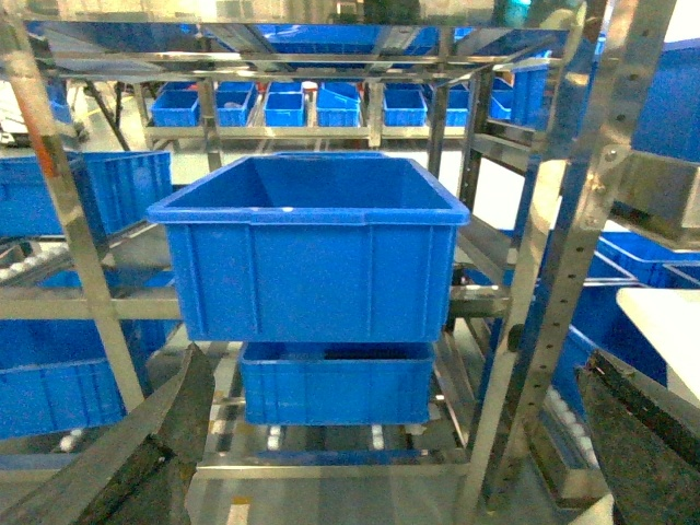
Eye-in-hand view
> What's the z-distance of point x=572, y=25 from the camera? (Unit: mm)
510
> distance from point x=603, y=88 to point x=147, y=234? (Unit: mm)
791
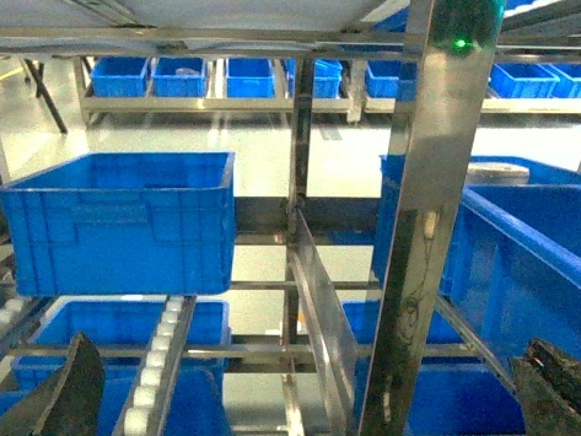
> What's the z-distance of point x=262, y=6 from the camera? (Unit: mm)
366
> distance from point x=488, y=316 to point x=518, y=313? (Unit: mm)
67
